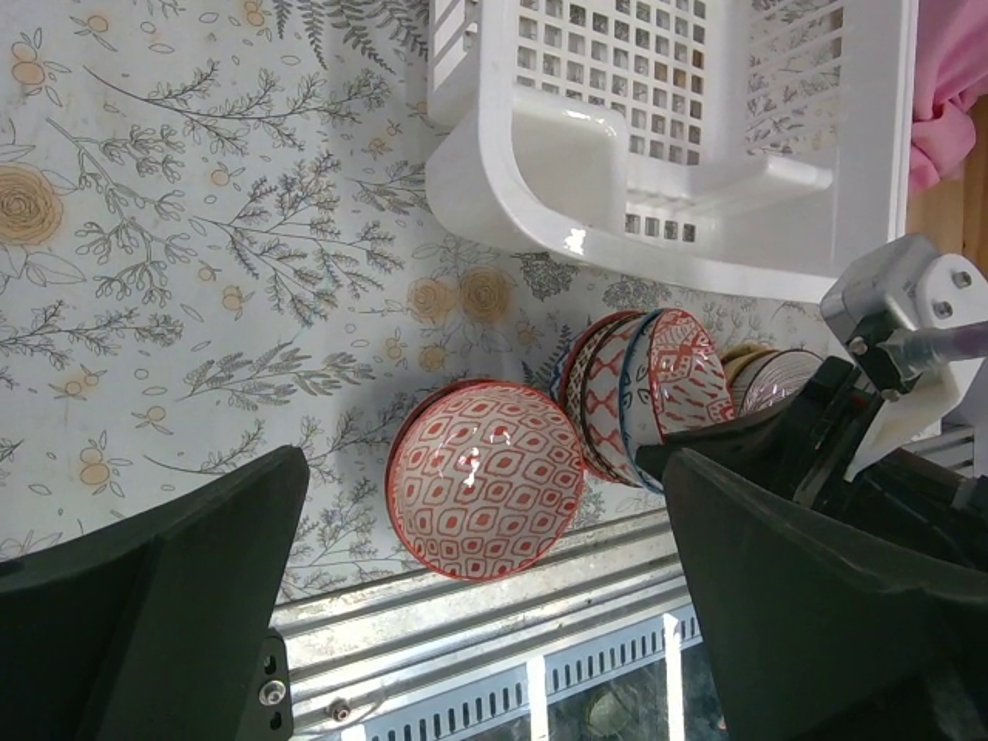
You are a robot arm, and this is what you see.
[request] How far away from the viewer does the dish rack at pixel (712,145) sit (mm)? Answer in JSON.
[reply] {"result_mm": 494}
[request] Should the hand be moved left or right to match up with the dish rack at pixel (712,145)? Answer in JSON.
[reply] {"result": "right"}
